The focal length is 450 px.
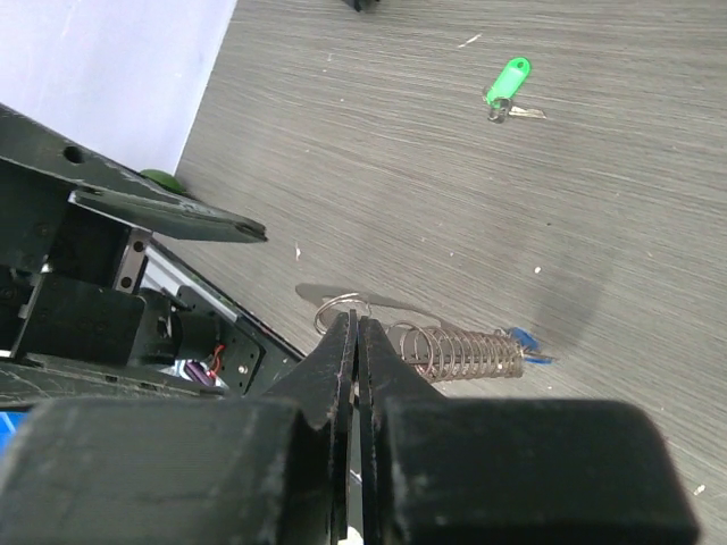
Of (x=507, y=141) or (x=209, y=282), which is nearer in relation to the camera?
(x=507, y=141)

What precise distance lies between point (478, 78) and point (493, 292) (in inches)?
8.15

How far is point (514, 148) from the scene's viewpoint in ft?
1.30

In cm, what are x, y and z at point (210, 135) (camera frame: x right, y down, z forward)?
(-23.3, -20.6, 66.7)

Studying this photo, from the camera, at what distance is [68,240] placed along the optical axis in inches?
8.09

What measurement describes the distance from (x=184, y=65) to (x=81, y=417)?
805 mm

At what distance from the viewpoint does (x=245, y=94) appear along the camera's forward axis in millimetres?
631

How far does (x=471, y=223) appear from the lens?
0.41 meters

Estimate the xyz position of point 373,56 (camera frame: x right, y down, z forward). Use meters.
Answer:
(0.009, -0.246, 0.504)

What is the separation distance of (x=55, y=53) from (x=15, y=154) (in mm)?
555

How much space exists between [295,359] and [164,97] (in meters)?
0.49

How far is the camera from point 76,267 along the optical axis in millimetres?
210

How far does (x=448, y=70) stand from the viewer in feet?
1.46

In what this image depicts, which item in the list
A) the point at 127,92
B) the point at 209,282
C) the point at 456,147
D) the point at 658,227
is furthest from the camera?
the point at 127,92

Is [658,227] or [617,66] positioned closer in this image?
[658,227]

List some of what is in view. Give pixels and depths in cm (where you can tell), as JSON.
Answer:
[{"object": "counter", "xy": [454, 170], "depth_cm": 42.8}, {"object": "keyring", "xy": [508, 83]}]

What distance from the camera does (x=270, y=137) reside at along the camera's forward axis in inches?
23.13

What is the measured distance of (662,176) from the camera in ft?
1.08
